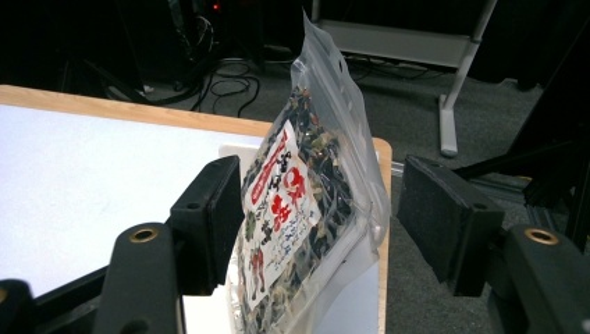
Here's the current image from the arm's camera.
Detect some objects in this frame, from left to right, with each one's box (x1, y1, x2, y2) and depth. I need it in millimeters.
black cable: [150, 84, 202, 106]; 1701 mm
black cable: [191, 61, 260, 118]; 1771 mm
white metal stand: [312, 0, 497, 157]; 1376 mm
black cable: [346, 57, 447, 81]; 1910 mm

